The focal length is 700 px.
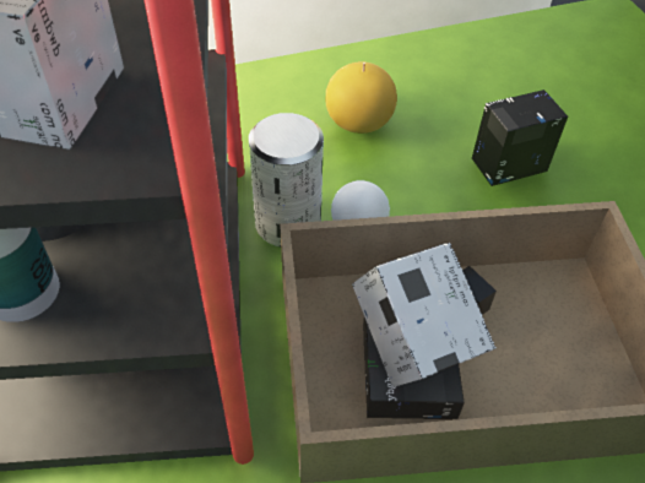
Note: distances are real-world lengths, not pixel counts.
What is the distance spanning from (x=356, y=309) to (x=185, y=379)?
165mm

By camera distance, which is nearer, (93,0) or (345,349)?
(93,0)

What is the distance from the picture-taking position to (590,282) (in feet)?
2.179

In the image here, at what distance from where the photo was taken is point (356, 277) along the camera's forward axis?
2.169ft

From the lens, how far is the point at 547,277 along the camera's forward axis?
26.24 inches

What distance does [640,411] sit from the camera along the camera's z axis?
50.4 cm

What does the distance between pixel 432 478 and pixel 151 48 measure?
37.8 centimetres

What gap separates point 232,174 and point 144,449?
0.300 metres

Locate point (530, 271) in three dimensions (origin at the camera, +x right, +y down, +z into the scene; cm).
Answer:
(19.7, 2.8, 67.1)

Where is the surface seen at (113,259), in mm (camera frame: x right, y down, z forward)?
(-143, 12, 473)

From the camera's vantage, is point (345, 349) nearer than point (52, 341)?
No

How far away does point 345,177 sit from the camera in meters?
0.749

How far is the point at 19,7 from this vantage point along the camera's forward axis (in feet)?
0.926

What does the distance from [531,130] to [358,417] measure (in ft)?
1.091

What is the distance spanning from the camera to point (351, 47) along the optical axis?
0.896 meters

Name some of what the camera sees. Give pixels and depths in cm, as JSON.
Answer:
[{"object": "ball", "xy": [359, 201], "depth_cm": 65.4}, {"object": "box", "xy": [518, 136], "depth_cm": 69.5}, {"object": "can", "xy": [286, 173], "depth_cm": 60.0}]

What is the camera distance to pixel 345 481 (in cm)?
54.2
